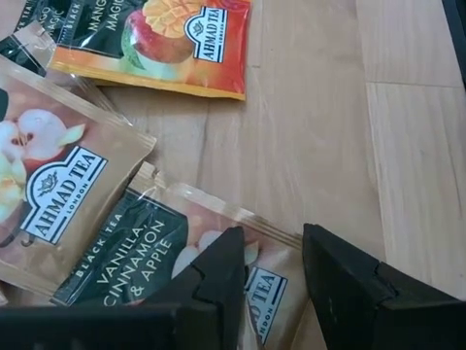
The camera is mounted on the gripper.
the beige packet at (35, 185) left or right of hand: left
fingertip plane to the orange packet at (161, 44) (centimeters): 4.7
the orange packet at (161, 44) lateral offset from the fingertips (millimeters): left by 44
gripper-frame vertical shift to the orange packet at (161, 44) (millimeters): up by 63
